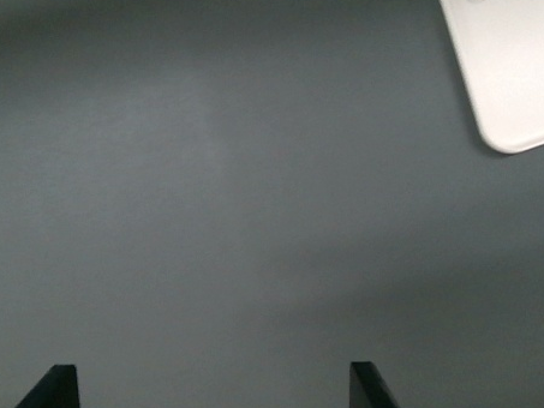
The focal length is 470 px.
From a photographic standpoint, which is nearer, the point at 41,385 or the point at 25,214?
the point at 41,385

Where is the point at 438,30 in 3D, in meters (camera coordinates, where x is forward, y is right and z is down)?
(0.490, 0.170, -0.177)

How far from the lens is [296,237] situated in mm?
500

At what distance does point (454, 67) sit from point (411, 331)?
282 mm

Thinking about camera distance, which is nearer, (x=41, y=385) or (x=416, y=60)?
(x=41, y=385)

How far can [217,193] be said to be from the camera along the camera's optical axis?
0.49 m

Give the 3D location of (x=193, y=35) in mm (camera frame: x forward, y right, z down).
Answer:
(483, -81, -175)

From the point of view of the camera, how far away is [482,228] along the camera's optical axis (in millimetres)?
504

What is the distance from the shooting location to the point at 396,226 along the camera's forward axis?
50.2 cm

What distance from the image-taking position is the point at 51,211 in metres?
0.49

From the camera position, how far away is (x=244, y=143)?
0.49 meters

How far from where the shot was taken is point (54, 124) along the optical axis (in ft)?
1.59

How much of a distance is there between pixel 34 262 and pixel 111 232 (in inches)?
3.67

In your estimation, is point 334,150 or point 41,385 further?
point 334,150

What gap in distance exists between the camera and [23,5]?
1.564ft

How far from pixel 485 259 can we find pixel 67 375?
468 millimetres

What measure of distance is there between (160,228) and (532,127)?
403mm

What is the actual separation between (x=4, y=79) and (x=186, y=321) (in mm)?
325

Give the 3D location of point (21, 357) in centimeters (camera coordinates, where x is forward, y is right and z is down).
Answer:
(50.0, -28.2, 17.2)

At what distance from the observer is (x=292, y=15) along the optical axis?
485mm

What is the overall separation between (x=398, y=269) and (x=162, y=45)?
0.34 metres
